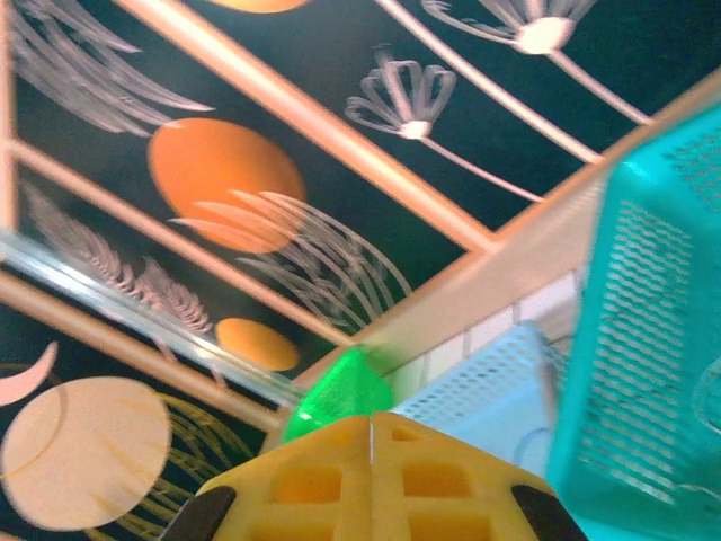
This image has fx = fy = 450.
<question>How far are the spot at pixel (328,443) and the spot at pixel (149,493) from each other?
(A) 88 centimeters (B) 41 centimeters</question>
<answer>A</answer>
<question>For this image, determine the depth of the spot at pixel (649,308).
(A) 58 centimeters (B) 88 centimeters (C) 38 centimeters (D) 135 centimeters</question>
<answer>C</answer>
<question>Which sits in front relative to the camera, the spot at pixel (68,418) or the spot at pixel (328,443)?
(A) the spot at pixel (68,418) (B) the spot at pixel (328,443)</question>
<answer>B</answer>
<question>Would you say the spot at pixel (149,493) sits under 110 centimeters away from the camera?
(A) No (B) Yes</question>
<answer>B</answer>
